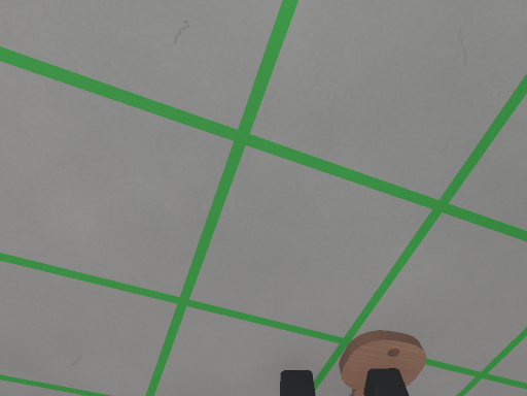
[INFO] end effector tip to the key distance: 0.02 metres
